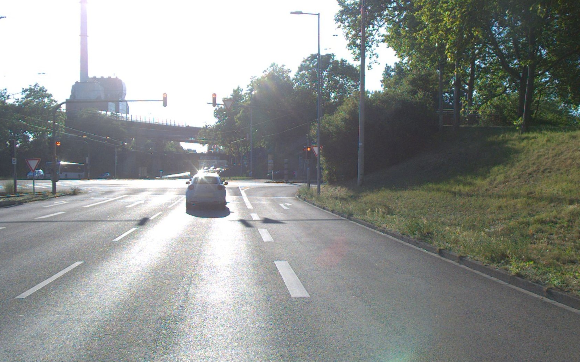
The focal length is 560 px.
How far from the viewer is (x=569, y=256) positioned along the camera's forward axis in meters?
9.89

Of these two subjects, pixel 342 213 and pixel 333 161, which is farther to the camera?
pixel 333 161

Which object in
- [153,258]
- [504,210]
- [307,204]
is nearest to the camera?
[153,258]

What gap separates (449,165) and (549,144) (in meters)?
6.06

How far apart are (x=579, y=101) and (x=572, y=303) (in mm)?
60622

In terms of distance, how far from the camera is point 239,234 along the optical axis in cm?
1445

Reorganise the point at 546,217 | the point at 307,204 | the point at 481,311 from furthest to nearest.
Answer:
the point at 307,204 → the point at 546,217 → the point at 481,311

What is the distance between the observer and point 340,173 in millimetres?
38894

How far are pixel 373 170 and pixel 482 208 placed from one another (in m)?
20.6

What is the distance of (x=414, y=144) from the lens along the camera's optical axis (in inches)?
1505

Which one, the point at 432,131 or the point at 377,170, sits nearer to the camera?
the point at 377,170

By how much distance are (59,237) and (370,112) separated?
2890 cm

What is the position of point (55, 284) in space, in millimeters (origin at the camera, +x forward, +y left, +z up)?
(7792, 3260, -1376)

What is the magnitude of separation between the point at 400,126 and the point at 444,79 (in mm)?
18064

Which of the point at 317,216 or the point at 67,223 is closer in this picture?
the point at 67,223

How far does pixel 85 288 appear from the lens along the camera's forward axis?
7.48 m

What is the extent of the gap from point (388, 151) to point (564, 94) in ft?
64.3

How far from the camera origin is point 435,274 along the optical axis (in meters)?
9.02

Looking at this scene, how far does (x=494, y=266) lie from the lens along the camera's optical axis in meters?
9.33

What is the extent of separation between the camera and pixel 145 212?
2148 centimetres

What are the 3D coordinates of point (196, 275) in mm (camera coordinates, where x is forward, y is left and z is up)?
(8586, 1427, -1382)

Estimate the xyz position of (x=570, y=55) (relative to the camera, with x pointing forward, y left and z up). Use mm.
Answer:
(44040, -22180, 9456)

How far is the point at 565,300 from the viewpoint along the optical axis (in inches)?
290
